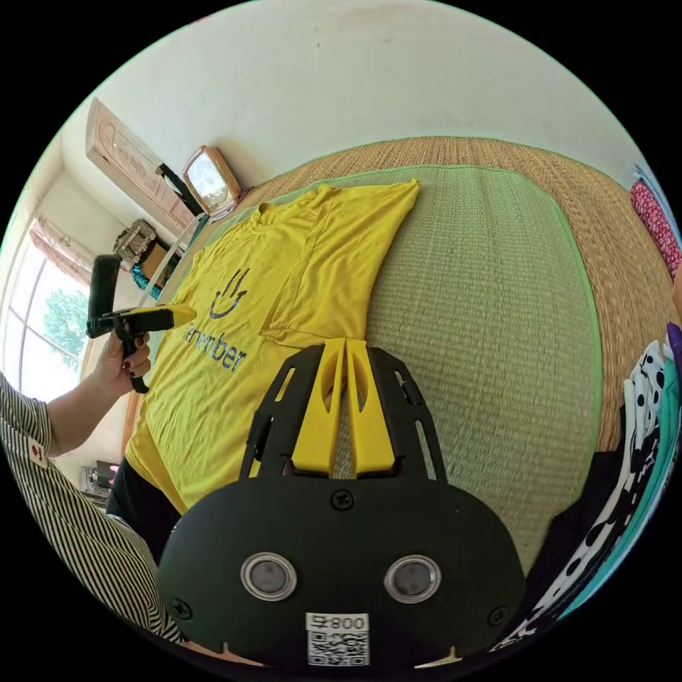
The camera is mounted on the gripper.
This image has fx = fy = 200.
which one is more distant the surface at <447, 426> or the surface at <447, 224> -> the surface at <447, 224>
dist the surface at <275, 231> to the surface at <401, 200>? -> around 28.0 cm
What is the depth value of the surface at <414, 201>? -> around 24.8 cm
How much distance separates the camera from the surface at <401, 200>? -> around 25.2 cm
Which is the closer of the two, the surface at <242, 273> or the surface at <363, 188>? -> the surface at <363, 188>
